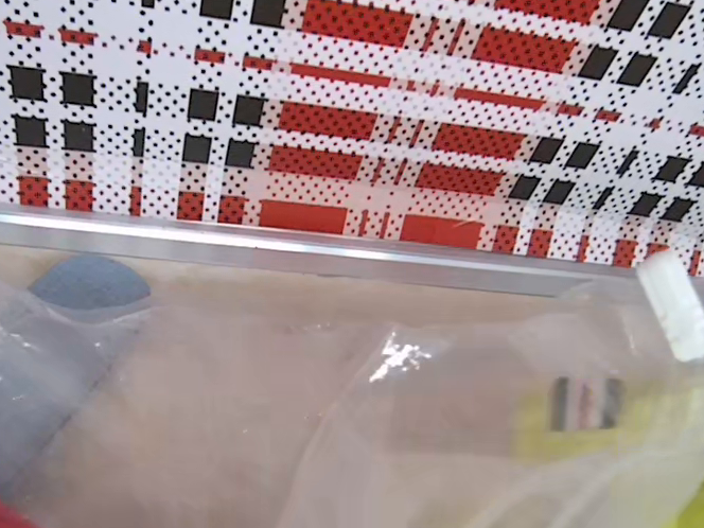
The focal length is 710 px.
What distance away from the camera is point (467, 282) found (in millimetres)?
553

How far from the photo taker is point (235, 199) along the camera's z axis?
1.754ft

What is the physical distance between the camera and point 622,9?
1.613 ft

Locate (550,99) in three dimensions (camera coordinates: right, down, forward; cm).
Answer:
(13.2, -10.1, 52.8)

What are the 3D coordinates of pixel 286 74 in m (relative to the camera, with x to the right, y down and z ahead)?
(-0.045, -0.110, 0.478)

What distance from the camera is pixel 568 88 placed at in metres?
0.526

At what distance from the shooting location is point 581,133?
55.5 centimetres

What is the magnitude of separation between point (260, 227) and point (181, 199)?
6.4 centimetres

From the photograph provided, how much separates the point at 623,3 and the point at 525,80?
0.222ft

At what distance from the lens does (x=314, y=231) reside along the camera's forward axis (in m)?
0.570

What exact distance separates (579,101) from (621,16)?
5.7cm

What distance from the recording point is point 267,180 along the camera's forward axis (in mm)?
532

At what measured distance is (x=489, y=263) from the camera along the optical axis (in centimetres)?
57.8

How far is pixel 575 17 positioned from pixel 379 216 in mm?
180

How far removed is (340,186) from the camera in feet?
1.795

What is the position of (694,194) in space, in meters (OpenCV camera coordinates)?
(0.269, -0.046, 0.617)
